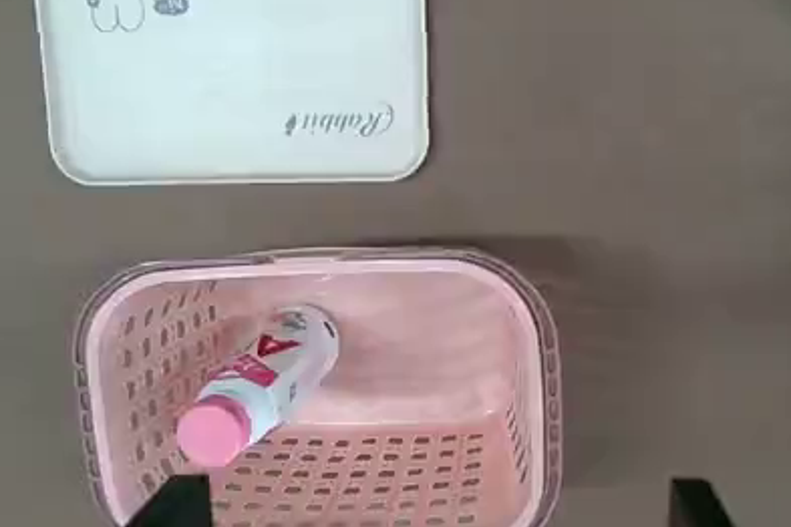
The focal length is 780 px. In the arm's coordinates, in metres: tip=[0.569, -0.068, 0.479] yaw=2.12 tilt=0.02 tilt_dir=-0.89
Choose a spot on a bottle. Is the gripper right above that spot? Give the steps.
Bottle: at (252, 395)
Going straight down, the gripper lands at: (500, 221)
Gap right in the picture ≈ -0.149 m
Gap up in the picture ≈ -0.090 m
Picture right, in the arm's axes = (cos(yaw), sin(yaw)) = (cos(2.12), sin(2.12)) = (-0.522, 0.853)
Picture up, in the arm's axes = (-sin(yaw), cos(yaw)) = (-0.853, -0.522)
Move = gap right * picture right + gap up * picture up = -0.149 * (-0.522, 0.853) + (-0.090) * (-0.853, -0.522) = (0.155, -0.080) m
Goal = tip + move = (0.569, -0.068) + (0.155, -0.080) = (0.724, -0.148) m
Distance to move = sqrt(0.155^2 + (-0.080)^2) = 0.174 m
Lined up (within 0.02 m)? 0.174 >= 0.02, so no
